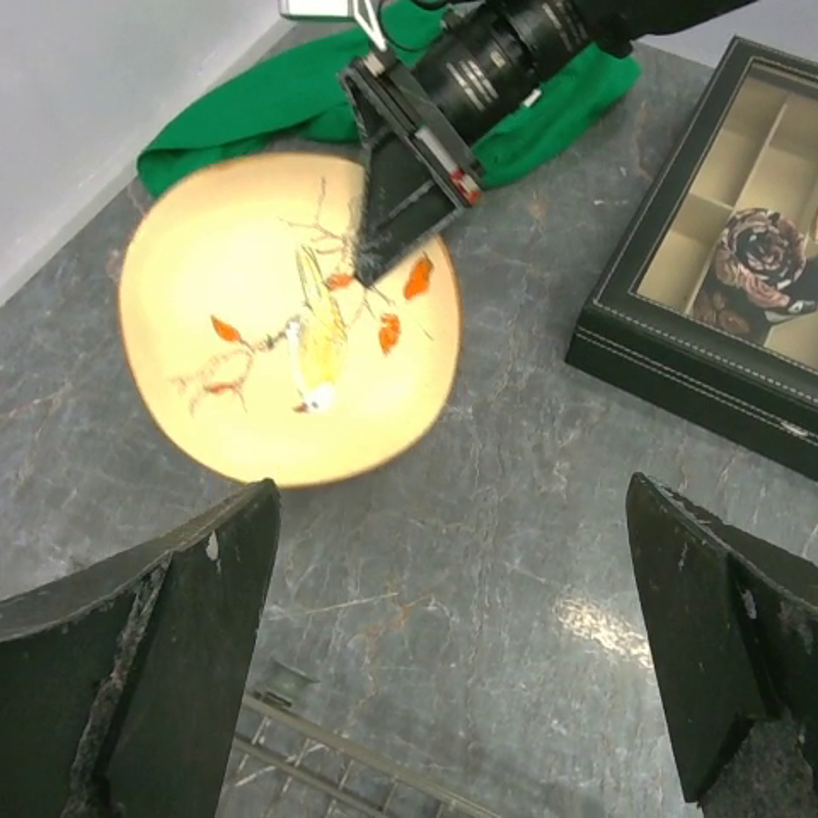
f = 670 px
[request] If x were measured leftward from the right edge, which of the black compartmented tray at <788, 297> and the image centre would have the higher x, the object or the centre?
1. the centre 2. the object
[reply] 1. the centre
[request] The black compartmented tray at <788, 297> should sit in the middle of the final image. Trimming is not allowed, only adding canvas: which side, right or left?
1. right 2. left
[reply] 1. right
